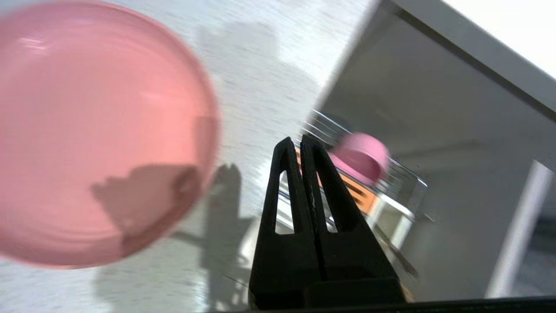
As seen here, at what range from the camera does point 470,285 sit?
1.338 ft

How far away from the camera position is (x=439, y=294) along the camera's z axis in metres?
0.45
